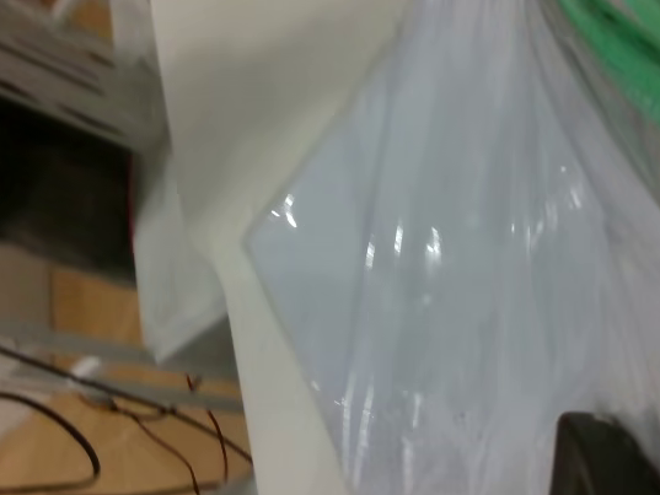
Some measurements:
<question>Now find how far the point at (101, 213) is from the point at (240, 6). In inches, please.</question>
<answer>about 24.5 inches</answer>
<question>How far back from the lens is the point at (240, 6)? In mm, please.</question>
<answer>about 431 millimetres</answer>
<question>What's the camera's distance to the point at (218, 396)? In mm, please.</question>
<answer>about 1074 millimetres</answer>
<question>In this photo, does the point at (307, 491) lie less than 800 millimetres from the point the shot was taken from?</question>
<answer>yes</answer>
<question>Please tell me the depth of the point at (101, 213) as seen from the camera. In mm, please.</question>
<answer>about 992 millimetres</answer>
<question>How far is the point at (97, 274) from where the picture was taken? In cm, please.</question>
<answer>about 102.8 centimetres</answer>
